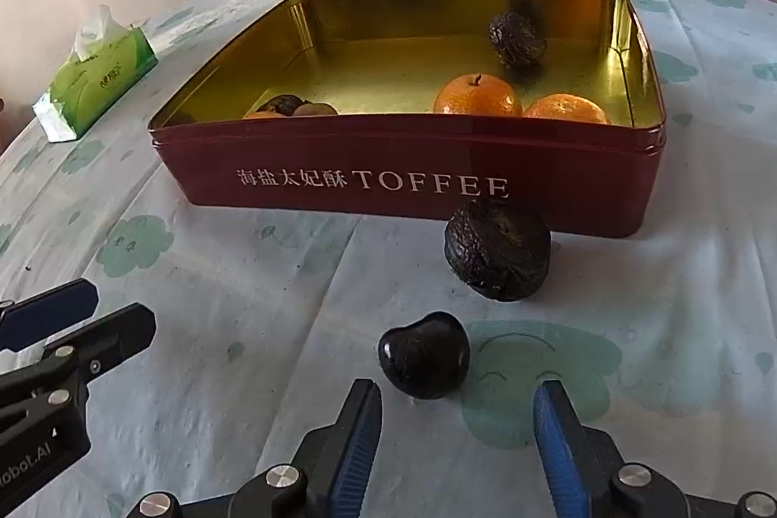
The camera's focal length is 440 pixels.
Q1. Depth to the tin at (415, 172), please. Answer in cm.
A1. Looks like 16.2 cm.

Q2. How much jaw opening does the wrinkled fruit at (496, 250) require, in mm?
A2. The wrinkled fruit at (496, 250): about 35 mm.

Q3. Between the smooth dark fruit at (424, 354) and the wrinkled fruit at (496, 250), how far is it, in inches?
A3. About 1.5 in.

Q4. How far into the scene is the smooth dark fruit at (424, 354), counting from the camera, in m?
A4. Roughly 0.126 m.

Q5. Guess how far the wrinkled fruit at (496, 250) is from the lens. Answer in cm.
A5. 13.5 cm from the camera.

